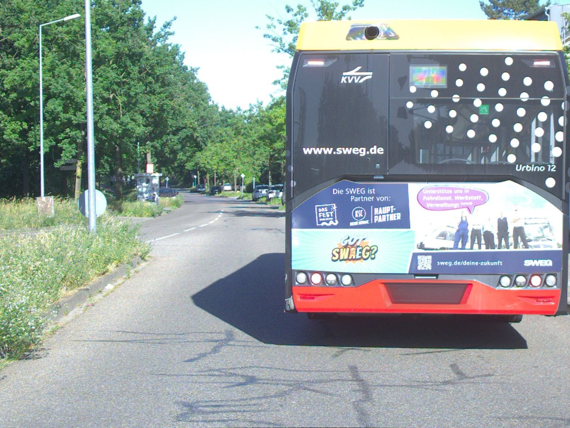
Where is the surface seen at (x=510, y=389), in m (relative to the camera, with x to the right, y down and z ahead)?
(1.76, 1.36, 9.50)

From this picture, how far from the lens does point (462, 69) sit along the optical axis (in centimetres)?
1051

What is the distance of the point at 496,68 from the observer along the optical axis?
10.5 meters

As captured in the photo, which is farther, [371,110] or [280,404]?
[371,110]

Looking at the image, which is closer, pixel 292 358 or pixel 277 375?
pixel 277 375

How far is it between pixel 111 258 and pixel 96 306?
3.88m

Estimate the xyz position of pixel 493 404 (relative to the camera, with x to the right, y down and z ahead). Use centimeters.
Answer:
(150, 136, 875)

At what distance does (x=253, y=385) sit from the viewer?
9644mm

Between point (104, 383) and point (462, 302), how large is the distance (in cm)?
320

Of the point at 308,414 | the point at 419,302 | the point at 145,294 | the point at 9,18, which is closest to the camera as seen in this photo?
the point at 308,414

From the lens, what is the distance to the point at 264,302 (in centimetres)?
1622

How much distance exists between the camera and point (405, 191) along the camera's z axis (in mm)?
10572

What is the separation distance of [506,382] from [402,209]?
68.5 inches

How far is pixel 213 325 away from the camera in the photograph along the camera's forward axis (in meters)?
13.5

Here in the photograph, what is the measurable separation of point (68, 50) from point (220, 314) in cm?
4213

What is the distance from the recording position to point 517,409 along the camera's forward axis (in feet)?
28.4

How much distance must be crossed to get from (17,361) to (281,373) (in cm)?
215

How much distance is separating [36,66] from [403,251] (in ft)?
159

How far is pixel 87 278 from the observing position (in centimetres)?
1596

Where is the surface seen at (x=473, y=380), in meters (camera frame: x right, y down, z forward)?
(1.53, 1.34, 9.89)

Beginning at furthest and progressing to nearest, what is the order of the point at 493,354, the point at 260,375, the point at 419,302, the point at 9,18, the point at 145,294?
the point at 9,18 → the point at 145,294 → the point at 493,354 → the point at 419,302 → the point at 260,375

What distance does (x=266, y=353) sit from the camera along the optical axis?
441 inches
